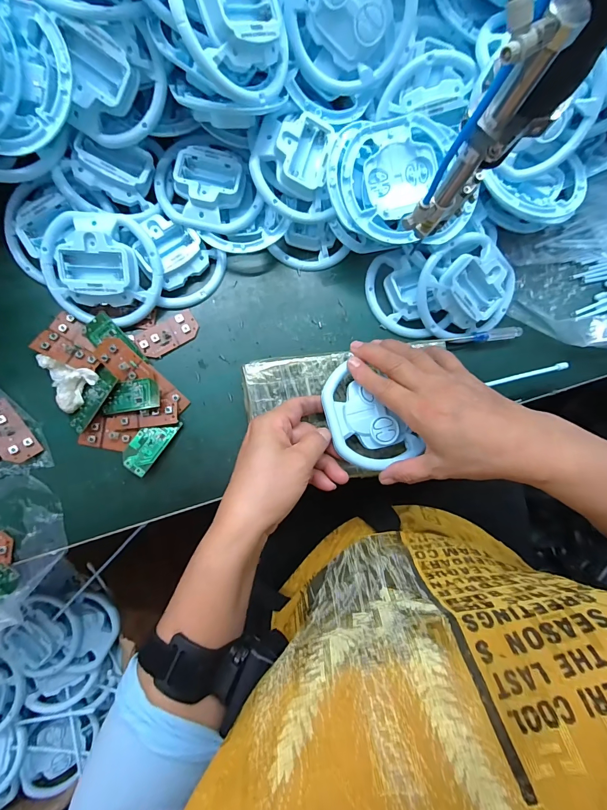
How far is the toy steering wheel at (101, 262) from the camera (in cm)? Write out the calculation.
Opposite edges: (41, 269), (163, 269)
True size ≈ 11.3 cm
Size in pixels = 163 − 41 = 122 px
Focal length ≈ 370 px
Depth = focal length × true size / size in pixels = 370 × 11.3 / 122 = 34.3 cm
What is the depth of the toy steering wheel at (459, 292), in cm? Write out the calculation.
Opposite edges: (466, 232), (465, 336)
True size ≈ 10.5 cm
Size in pixels = √((466 − 465)² + (336 − 232)²) = 104 px
Depth = focal length × true size / size in pixels = 370 × 10.5 / 104 = 37.4 cm
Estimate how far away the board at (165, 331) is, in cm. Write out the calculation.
Opposite edges: (139, 348), (196, 320)
True size ≈ 6.3 cm
Size in pixels = √((196 − 139)² + (348 − 320)²) = 64 px
Depth = focal length × true size / size in pixels = 370 × 6.3 / 64 = 36.4 cm
